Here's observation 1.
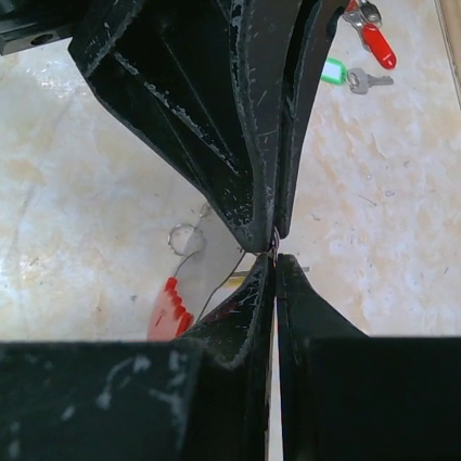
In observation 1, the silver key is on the right.
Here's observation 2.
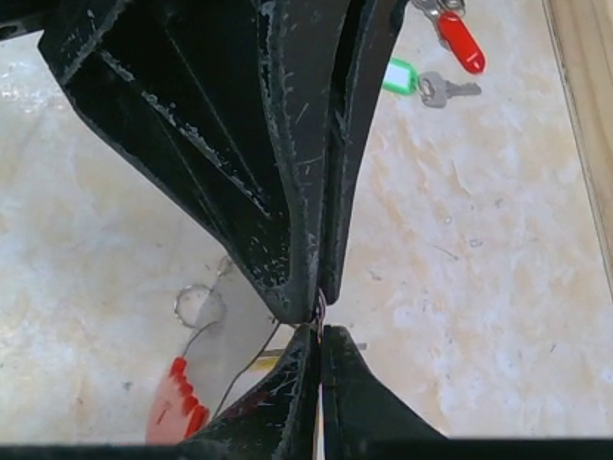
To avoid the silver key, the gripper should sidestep left.
